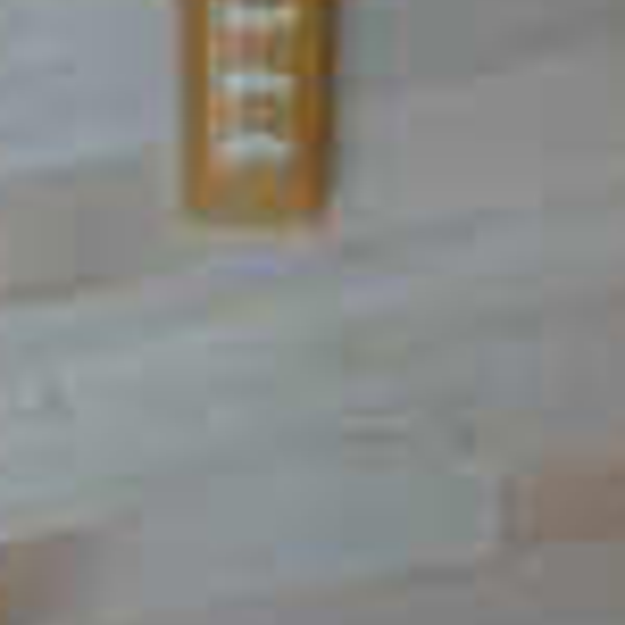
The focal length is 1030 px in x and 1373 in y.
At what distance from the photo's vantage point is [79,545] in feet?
1.303

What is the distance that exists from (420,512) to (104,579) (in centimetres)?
12.6

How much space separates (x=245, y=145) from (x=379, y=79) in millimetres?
51

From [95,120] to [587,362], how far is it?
18.5 cm

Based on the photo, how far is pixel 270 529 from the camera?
0.397 metres

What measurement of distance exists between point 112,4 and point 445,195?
12.0 cm

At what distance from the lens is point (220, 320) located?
1.202 feet

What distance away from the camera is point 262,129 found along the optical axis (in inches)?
12.45

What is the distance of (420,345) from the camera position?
0.372m

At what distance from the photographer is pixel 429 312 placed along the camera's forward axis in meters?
0.368

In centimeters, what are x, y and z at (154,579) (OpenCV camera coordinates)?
(-6.3, 7.9, 40.3)

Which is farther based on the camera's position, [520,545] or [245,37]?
[520,545]

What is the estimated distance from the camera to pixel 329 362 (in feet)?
1.226

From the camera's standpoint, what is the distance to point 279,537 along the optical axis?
0.399 meters

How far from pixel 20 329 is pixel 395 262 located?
135 millimetres

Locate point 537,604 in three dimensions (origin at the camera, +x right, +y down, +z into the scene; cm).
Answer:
(8.9, 8.7, 41.2)

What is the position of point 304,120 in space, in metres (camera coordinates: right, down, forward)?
(-0.003, -0.044, 0.318)

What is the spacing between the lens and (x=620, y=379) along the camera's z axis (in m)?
0.379

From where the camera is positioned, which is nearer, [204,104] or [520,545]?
[204,104]

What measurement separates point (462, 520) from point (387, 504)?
3.0 centimetres
